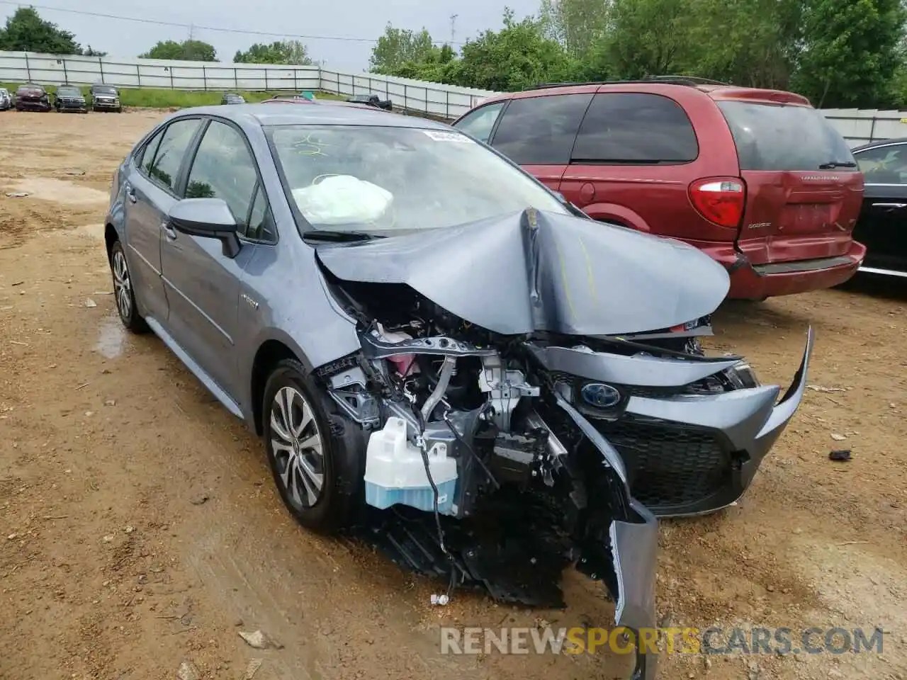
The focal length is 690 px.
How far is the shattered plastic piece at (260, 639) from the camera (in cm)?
234.2
